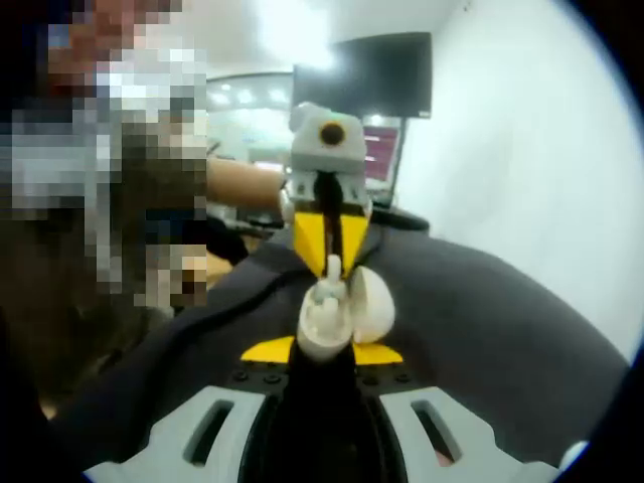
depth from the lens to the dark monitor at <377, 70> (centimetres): 55
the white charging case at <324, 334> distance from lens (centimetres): 9
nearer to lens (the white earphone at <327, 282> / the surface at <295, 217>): white earphone at <327, 282>
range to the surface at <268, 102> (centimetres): 231
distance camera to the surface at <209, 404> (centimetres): 5
